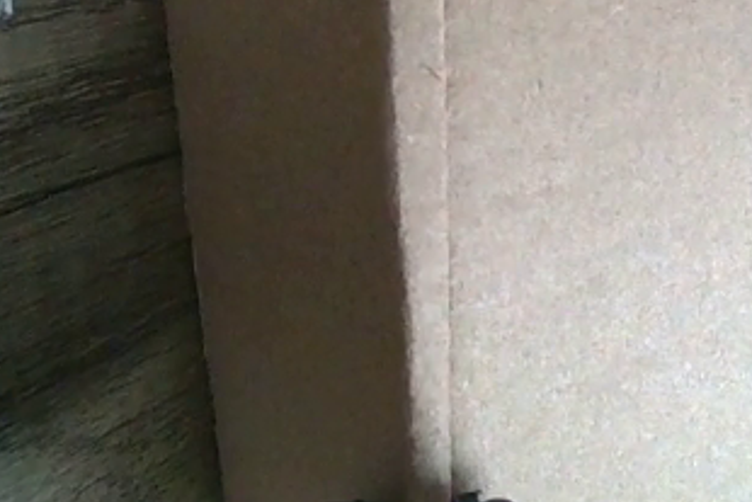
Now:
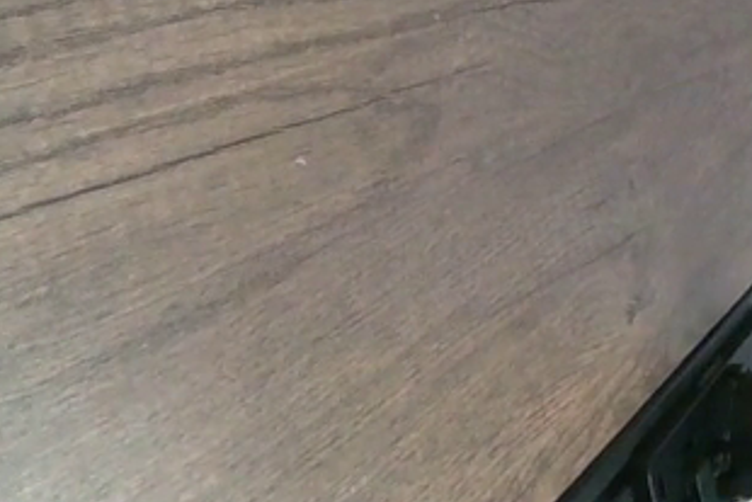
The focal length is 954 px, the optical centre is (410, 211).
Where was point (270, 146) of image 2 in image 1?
hidden
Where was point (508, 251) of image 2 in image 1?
hidden
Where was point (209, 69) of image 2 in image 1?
out of view
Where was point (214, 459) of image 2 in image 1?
hidden
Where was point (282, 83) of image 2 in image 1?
out of view
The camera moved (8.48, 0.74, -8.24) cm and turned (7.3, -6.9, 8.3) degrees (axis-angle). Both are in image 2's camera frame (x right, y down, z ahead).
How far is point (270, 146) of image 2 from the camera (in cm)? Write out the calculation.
Same point in image 1: hidden, so can't triangulate
Estimated depth ≈ 27.8 cm
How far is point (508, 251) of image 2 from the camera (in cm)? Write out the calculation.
Same point in image 1: hidden, so can't triangulate
Estimated depth ≈ 37.2 cm
